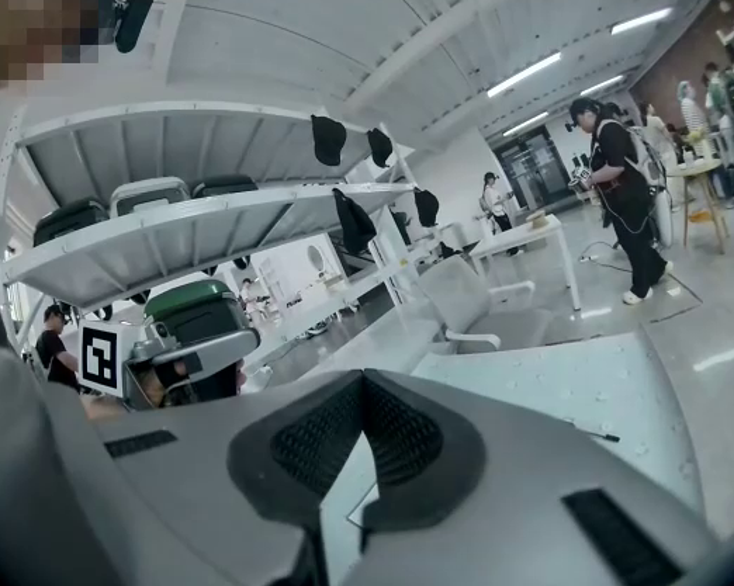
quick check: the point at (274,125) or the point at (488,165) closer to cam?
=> the point at (274,125)
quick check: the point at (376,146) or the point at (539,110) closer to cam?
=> the point at (376,146)
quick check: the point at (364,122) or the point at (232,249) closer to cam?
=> the point at (232,249)
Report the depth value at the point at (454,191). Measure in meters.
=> 4.41 m
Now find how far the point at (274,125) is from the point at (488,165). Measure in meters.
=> 4.90 m
